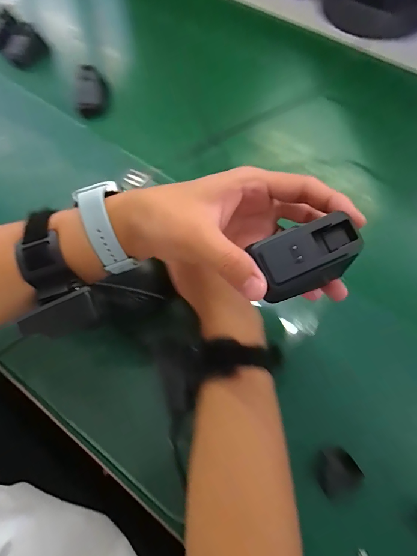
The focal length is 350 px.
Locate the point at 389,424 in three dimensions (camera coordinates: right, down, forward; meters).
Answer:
(0.216, 0.175, 0.416)

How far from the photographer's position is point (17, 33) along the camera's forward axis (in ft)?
1.81

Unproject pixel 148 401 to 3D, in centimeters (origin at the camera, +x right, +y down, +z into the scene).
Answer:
(-8.4, 17.1, 48.3)

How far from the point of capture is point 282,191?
0.23 meters

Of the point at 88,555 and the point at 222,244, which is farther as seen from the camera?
the point at 88,555

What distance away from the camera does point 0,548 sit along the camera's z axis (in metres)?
0.26

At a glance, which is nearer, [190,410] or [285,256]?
[285,256]

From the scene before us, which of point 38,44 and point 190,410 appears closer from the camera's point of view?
point 190,410

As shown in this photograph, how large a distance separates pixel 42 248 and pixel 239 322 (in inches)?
6.90

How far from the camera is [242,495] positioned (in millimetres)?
270

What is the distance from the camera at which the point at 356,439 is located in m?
0.41

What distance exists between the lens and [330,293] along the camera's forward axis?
24.6cm

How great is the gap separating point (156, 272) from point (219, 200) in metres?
0.16

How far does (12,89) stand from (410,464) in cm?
74.0

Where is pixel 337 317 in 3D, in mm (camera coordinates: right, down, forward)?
(195, 59, 524)

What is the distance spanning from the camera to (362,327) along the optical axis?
1.660ft

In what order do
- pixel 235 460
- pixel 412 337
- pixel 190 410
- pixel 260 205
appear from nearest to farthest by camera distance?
pixel 260 205
pixel 235 460
pixel 190 410
pixel 412 337

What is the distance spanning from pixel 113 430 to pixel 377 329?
395 millimetres

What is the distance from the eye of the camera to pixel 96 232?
267mm

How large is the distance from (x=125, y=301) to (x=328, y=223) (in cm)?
24.0

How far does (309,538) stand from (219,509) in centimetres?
14.0

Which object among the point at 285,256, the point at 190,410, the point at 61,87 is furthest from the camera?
the point at 61,87

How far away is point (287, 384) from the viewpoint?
495mm
